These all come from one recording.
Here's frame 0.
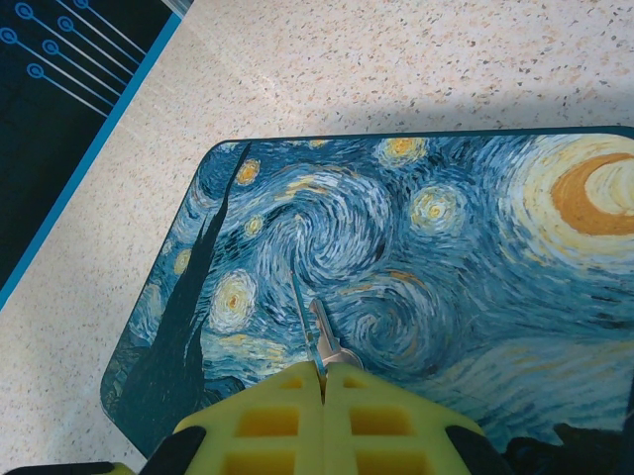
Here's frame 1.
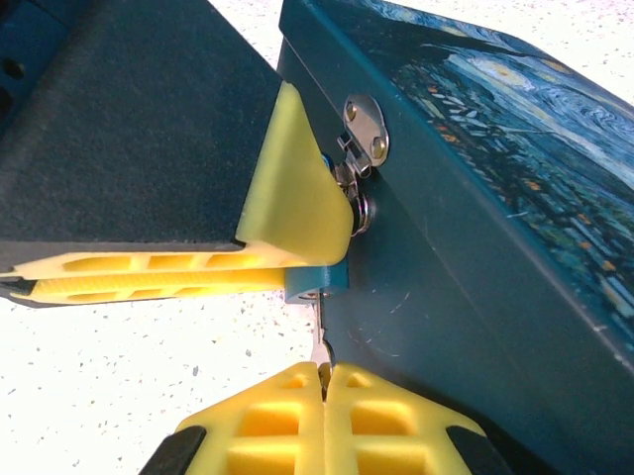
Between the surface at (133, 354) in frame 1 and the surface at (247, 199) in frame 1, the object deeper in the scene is the surface at (133, 354) in frame 1.
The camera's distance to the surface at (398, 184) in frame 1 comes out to 0.08 m.
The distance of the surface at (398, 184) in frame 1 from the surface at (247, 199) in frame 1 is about 0.03 m.
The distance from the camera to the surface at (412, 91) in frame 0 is 0.23 m.
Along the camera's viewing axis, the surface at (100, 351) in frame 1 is 0.20 m out.
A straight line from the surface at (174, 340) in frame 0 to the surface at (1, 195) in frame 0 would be 0.53 m long.
